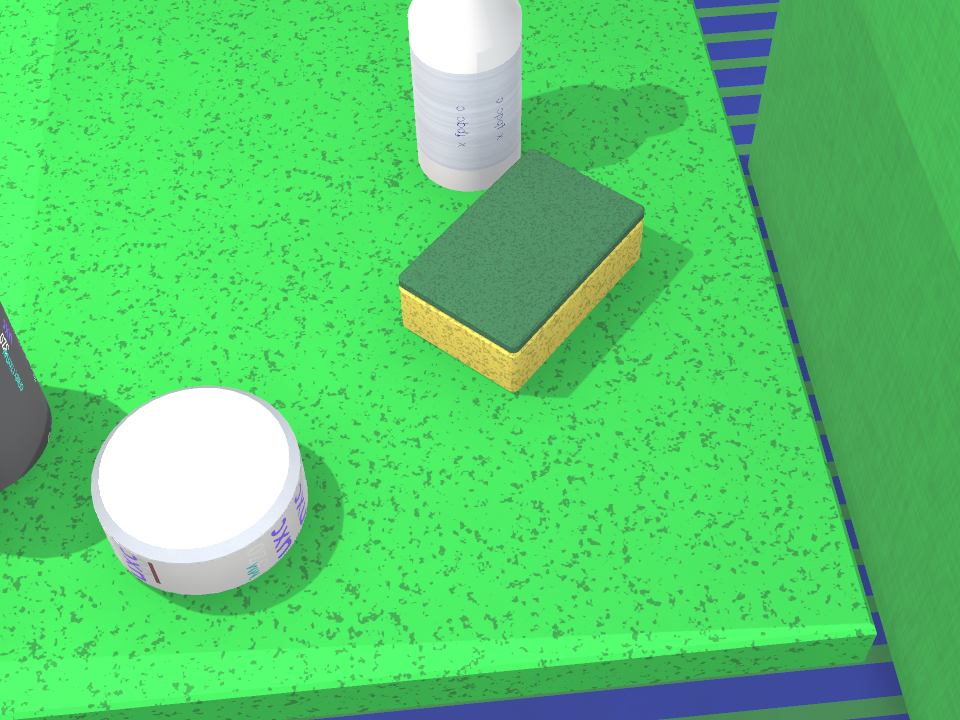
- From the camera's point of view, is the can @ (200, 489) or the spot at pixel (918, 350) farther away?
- The spot at pixel (918, 350).
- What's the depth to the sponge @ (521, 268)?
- 62.4 centimeters.
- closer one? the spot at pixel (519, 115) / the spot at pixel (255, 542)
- The spot at pixel (255, 542).
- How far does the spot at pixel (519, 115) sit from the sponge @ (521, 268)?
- 10.0 centimeters.
